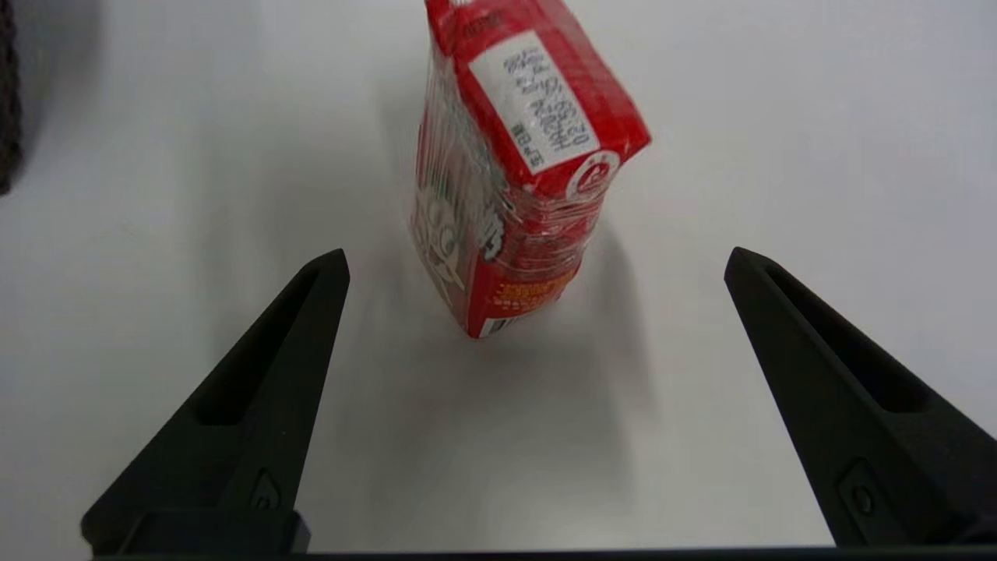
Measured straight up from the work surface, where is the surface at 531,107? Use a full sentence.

Measured up from the work surface, the surface at 531,107 is at 8.6 centimeters.

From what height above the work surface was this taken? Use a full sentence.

The lens's height over the work surface is 15.4 centimeters.

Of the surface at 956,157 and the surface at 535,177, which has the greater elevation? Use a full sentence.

Of the surface at 956,157 and the surface at 535,177, the surface at 535,177 is higher.

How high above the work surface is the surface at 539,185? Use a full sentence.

Measured up from the work surface, the surface at 539,185 is at 8.3 centimeters.

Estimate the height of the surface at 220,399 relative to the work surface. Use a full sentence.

Measured up from the work surface, the surface at 220,399 is at 7.0 centimeters.

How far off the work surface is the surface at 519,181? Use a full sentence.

Measured up from the work surface, the surface at 519,181 is at 8.3 centimeters.

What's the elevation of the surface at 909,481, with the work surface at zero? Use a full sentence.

Measured up from the work surface, the surface at 909,481 is at 9.2 centimeters.

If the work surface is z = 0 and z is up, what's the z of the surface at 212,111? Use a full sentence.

The surface at 212,111 is 0.0 centimeters above the work surface.

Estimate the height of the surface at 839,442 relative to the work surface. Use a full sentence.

The surface at 839,442 is 7.9 centimeters above the work surface.

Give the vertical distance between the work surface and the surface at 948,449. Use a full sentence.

Measured up from the work surface, the surface at 948,449 is at 9.4 centimeters.

